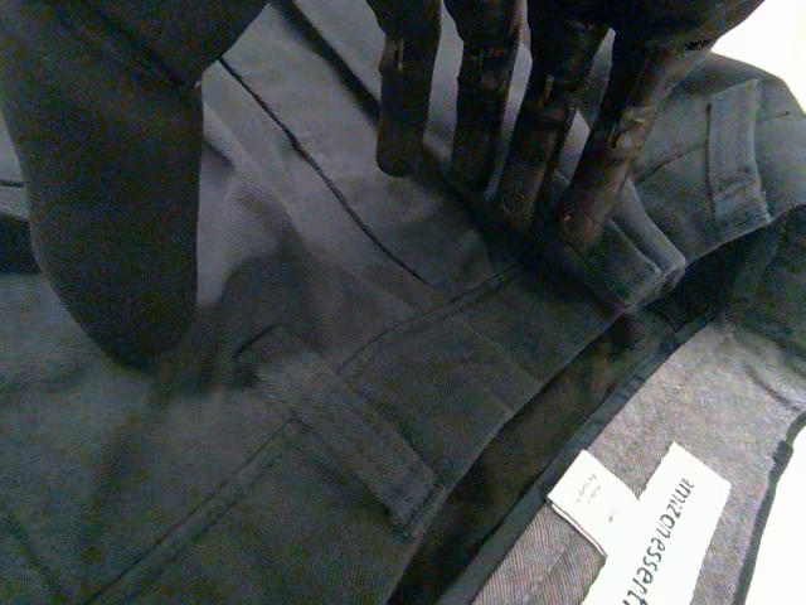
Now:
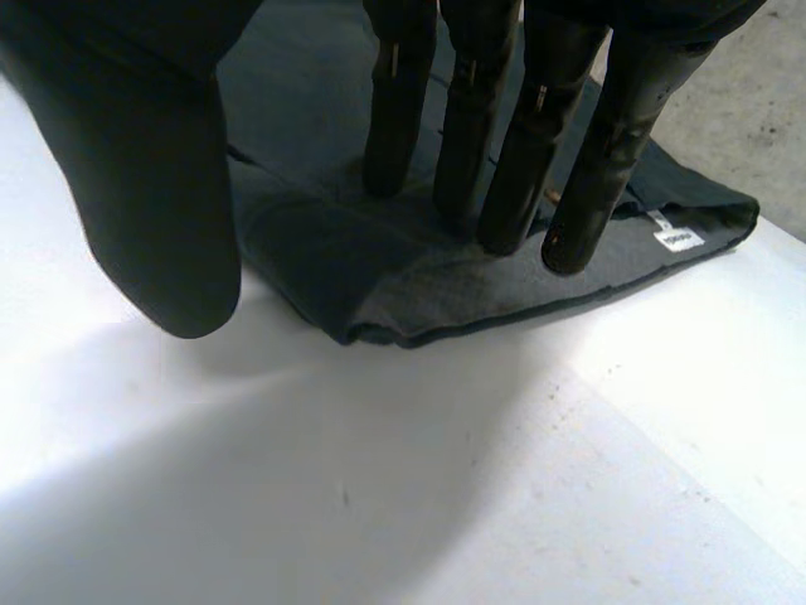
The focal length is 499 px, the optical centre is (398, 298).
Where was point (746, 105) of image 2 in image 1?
out of view
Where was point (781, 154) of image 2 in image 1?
out of view
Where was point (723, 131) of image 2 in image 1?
out of view
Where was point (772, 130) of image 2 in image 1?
out of view
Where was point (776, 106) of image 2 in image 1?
out of view
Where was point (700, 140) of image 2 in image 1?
out of view
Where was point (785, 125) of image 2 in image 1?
out of view
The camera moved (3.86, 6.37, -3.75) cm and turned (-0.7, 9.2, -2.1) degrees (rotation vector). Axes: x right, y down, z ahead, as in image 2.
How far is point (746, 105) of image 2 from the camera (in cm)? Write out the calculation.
Match in image 1: out of view, so can't triangulate
Estimated depth ~ 55.3 cm
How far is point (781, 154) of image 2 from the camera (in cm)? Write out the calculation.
Match in image 1: out of view, so can't triangulate
Estimated depth ~ 54.4 cm
